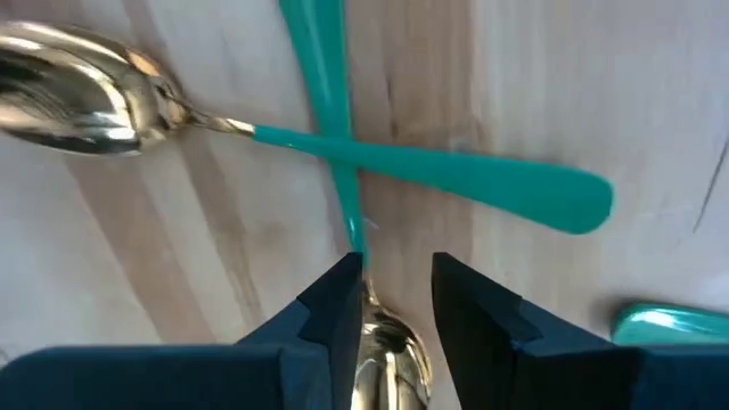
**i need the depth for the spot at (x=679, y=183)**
Along the camera's viewing axis, the spot at (x=679, y=183) is 3.8 inches out.

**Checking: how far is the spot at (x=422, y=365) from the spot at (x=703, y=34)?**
The vector from the spot at (x=422, y=365) to the spot at (x=703, y=34) has a length of 4.7 inches.

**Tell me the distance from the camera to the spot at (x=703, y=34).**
The range from the camera to the spot at (x=703, y=34) is 3.2 inches.

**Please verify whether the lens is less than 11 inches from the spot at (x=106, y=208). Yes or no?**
yes

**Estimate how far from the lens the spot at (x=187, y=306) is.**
The spot at (x=187, y=306) appears at a camera distance of 5.8 inches.

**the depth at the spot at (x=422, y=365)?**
Relative to the camera, the spot at (x=422, y=365) sits at a depth of 5.2 inches.

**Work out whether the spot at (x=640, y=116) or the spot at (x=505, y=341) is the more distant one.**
Given the spot at (x=640, y=116) and the spot at (x=505, y=341), the farther one from the lens is the spot at (x=640, y=116).

